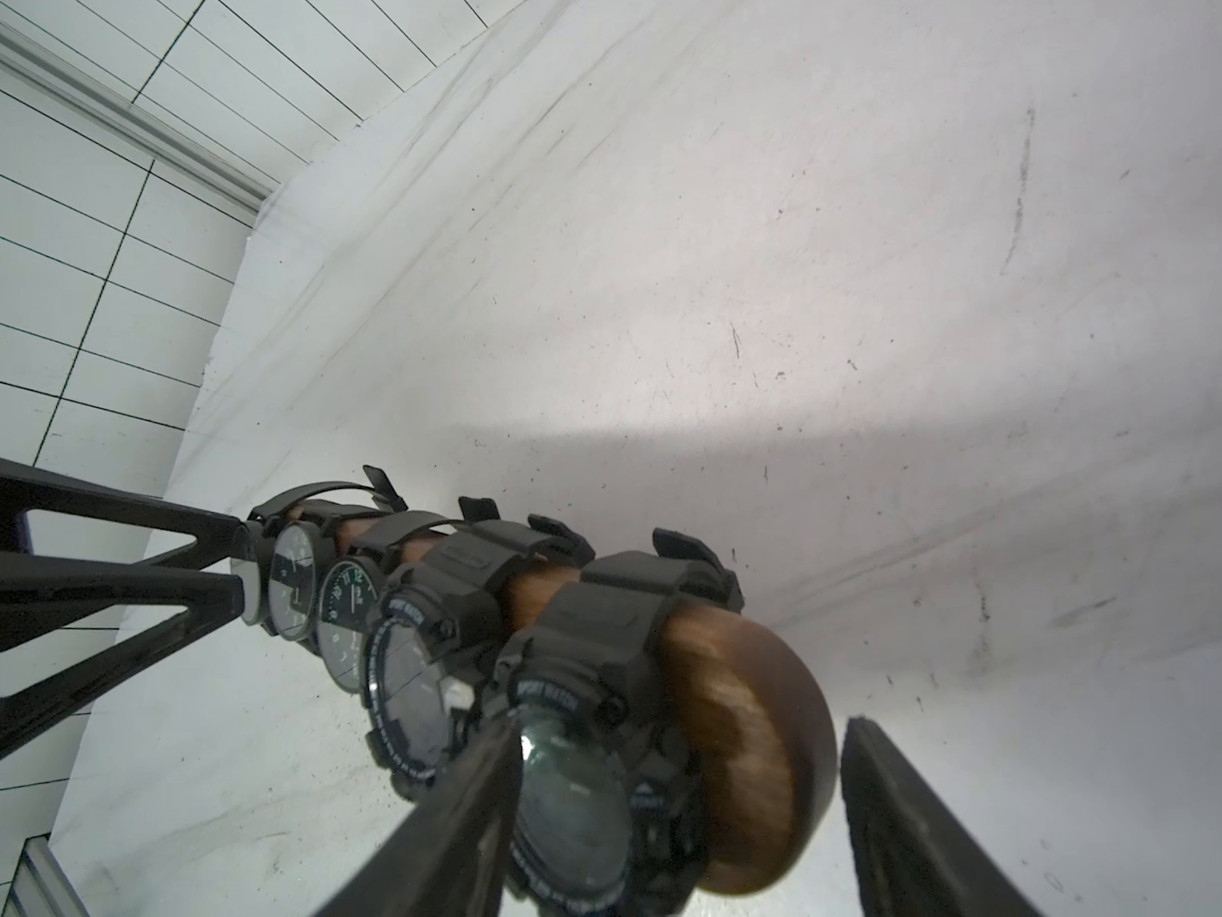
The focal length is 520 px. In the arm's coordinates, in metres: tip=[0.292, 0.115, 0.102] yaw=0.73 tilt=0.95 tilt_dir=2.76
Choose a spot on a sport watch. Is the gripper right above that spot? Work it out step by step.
Sport watch: at (576, 801)
Where the gripper would land: (683, 749)
Error right in the picture ≈ -0.019 m
Error up in the picture ≈ -0.009 m
Picture right, in the arm's axes = (cos(yaw), sin(yaw)) = (cos(0.73), sin(0.73)) = (0.745, 0.667)
Picture up, in the arm's axes = (-sin(yaw), cos(yaw)) = (-0.667, 0.745)
Move = error right · picture right + error up · picture up = -0.019 · (0.745, 0.667) + (-0.009) · (-0.667, 0.745) = (-0.008, -0.019) m
New position = tip + move = (0.292, 0.115) + (-0.008, -0.019) = (0.284, 0.096) m
Distance to move = √((-0.008)² + (-0.019)²) = 0.021 m
Lined up (within 0.02 m)? 0.021 ≥ 0.02, so no
